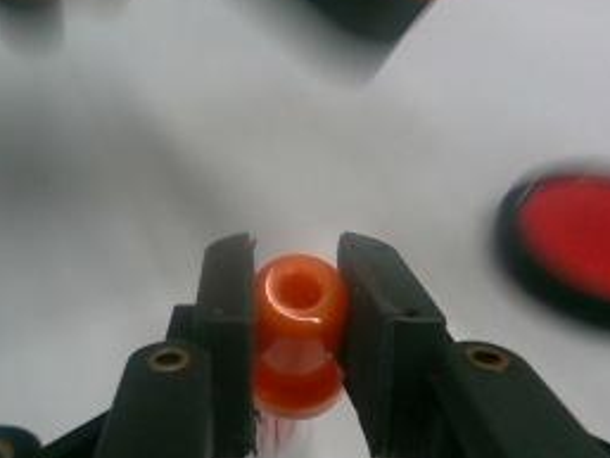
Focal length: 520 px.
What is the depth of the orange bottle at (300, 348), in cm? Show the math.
True span ≈ 3.0 cm
Edge pixels: (299, 419), (303, 255)
Span in pixels = √((303 - 299)² + (419 - 255)²) = 164 px
Distance = focal length × true span / span in pixels = 520 × 3.0 / 164 = 9.5 cm
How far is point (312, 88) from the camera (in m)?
0.264
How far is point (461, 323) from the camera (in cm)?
16.0
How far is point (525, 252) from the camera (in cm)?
16.2
